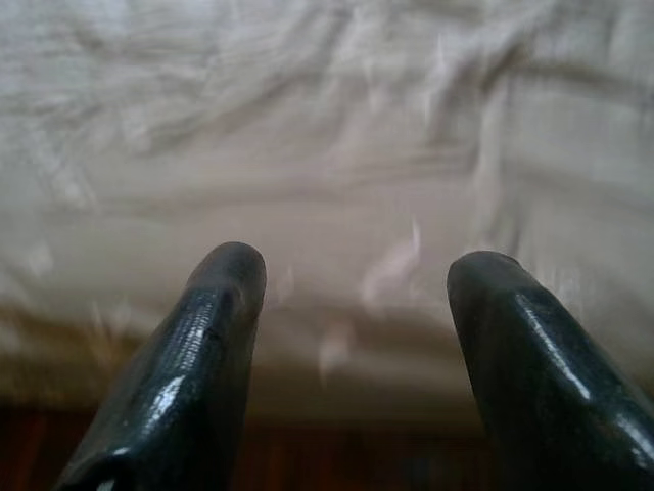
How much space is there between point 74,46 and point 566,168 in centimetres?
56.4

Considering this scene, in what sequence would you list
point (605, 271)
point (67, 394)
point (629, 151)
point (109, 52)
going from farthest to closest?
point (109, 52), point (67, 394), point (629, 151), point (605, 271)

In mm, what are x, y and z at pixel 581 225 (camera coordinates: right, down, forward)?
(196, -16, 317)

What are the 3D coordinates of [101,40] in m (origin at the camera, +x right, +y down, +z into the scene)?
(-0.281, -0.251, 0.490)

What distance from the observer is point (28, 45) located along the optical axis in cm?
50.1

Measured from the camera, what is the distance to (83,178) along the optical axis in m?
0.399

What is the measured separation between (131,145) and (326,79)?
21.0 centimetres

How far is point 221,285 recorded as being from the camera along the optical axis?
0.075 metres

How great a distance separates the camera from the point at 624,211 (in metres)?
0.318

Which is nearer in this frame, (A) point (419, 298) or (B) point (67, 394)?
(A) point (419, 298)

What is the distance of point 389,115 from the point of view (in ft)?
1.272

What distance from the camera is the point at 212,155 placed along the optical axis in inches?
15.41

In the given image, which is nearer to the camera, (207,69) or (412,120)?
(412,120)

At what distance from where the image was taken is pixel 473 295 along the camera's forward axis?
0.287 feet

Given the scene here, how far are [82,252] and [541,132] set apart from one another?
1.391 ft

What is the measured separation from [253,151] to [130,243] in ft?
0.458

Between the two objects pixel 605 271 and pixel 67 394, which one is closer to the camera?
pixel 605 271

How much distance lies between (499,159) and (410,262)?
0.126 meters

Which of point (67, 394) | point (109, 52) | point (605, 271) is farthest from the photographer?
point (109, 52)

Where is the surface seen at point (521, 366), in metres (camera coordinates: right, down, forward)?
(0.032, 0.020, 0.068)

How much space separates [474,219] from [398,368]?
0.134 meters

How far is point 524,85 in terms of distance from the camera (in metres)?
0.385

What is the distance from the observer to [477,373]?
88mm
